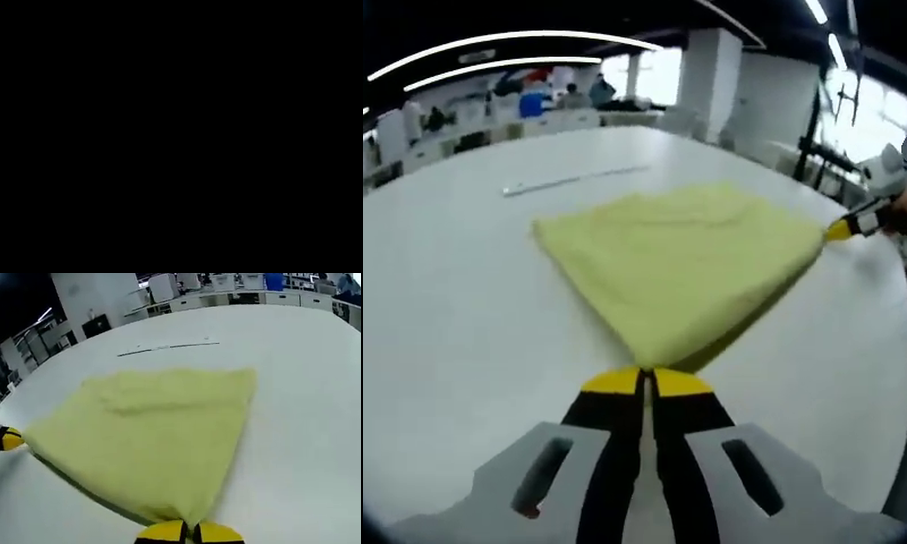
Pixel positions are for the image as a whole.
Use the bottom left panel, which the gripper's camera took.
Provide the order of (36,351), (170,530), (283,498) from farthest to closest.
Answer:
(36,351), (283,498), (170,530)

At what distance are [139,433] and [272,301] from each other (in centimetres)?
219.1

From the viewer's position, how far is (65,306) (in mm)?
2482

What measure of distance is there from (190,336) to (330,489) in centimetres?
46.2

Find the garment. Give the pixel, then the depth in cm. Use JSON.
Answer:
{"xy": [150, 433], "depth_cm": 18.5}

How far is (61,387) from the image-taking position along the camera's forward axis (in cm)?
47.5

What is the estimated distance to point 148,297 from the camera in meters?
2.282

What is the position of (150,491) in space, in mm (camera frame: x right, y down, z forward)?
(-24, 63, 132)

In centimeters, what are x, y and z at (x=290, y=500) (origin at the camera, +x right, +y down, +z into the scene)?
(8.1, 6.5, 10.6)

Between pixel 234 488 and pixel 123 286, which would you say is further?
pixel 123 286

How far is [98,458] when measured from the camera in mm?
172

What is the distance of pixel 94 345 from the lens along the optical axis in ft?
2.884

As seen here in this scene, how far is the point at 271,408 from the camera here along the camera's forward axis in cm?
18.8

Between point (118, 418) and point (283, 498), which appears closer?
point (283, 498)

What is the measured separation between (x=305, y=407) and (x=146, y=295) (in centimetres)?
271.5

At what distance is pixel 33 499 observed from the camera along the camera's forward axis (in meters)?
0.164

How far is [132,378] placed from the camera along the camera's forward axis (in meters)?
0.300

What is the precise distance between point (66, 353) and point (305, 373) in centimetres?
135.5
